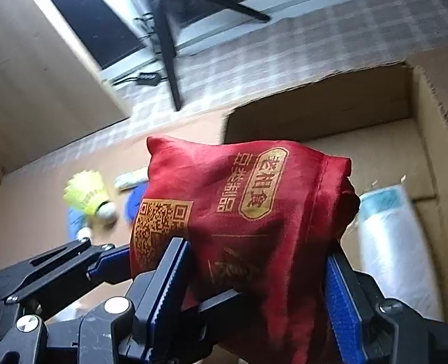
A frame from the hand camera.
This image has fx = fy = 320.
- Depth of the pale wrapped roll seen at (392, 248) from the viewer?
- 182 mm
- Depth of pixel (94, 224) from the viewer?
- 425 mm
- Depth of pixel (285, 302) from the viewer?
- 106 mm
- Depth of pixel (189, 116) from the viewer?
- 414 mm
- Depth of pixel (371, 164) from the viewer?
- 244 mm
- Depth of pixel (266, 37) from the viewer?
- 419 mm
